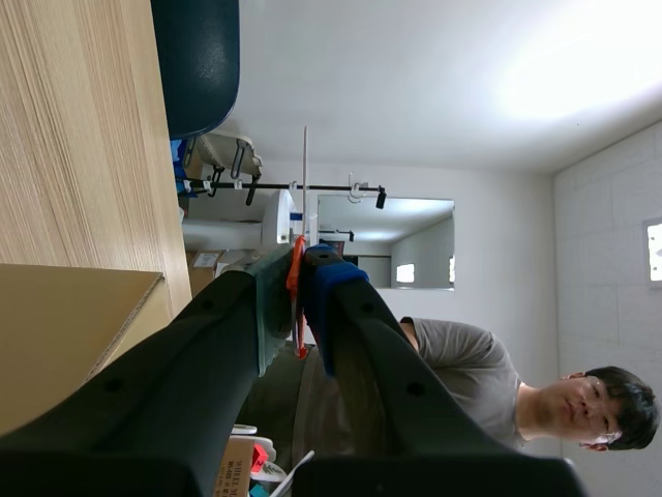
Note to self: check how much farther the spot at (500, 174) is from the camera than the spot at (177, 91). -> Roughly 2.08 m.
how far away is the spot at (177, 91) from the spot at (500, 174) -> Roughly 2.42 m.
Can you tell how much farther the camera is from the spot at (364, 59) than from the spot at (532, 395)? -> Roughly 0.63 m.
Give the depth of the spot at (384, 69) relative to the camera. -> Roughly 1.53 m.
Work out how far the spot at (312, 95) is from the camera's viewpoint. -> Roughly 1.73 m.
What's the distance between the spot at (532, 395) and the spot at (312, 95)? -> Roughly 1.40 m.
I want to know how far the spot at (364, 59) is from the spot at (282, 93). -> Roughly 0.42 m.
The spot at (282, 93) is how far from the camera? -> Roughly 1.73 m.
